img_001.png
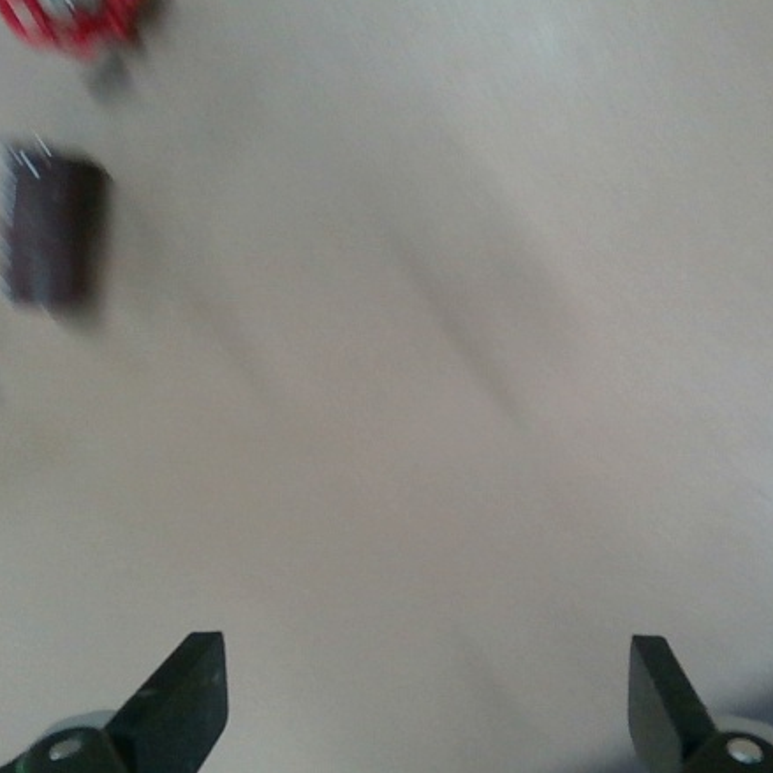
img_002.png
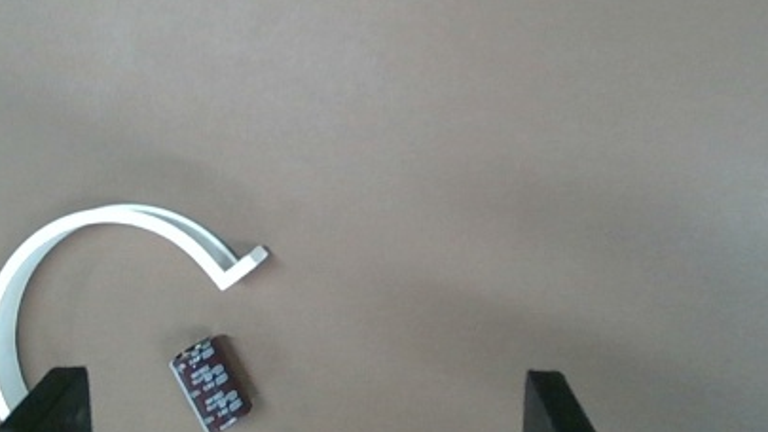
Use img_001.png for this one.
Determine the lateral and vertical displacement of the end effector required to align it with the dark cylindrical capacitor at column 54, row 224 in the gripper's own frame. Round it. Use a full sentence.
In the wrist camera view, aligning the jaws with the dark cylindrical capacitor at column 54, row 224 takes a move of 15 centimetres left and 13 centimetres up.
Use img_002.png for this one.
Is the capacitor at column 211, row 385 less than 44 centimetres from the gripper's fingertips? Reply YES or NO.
YES.
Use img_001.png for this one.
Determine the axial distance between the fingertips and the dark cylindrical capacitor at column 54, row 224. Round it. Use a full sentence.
The axial distance from the jaws to the dark cylindrical capacitor at column 54, row 224 is 11 centimetres.
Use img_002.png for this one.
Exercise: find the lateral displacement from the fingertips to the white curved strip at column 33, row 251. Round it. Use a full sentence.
Measured left/right from the fingertips, the white curved strip at column 33, row 251 sits 18 centimetres left.
